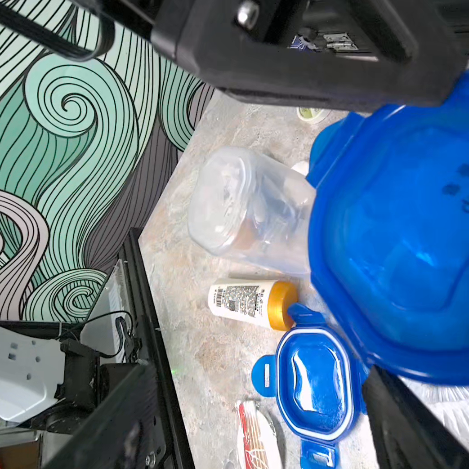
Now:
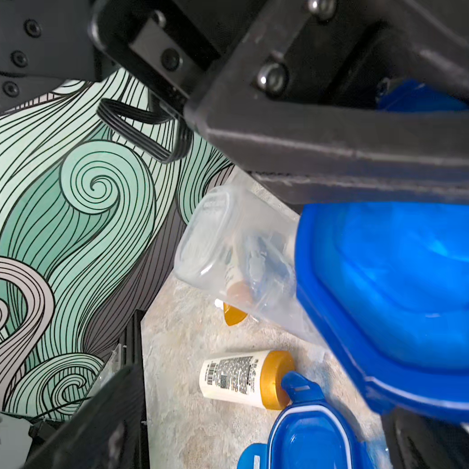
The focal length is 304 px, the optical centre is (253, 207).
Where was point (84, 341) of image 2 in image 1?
[85, 258]
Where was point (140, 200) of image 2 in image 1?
[119, 119]
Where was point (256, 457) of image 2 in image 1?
[267, 365]
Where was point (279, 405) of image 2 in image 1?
[285, 327]
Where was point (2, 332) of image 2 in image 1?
[1, 257]
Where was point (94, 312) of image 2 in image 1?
[90, 232]
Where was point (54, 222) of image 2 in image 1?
[29, 147]
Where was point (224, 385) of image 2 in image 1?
[233, 308]
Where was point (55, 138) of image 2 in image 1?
[9, 49]
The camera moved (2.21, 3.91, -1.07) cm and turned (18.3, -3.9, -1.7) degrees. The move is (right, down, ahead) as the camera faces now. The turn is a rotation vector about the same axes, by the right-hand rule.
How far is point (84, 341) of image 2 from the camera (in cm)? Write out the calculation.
Same point in image 1: (85, 258)
Lens distortion: small, but non-square pixels can throw off triangulation
Estimated depth ≈ 63.1 cm
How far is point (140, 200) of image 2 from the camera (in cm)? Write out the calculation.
Same point in image 1: (119, 119)
Lens distortion: small, but non-square pixels can throw off triangulation
Estimated depth ≈ 58.9 cm
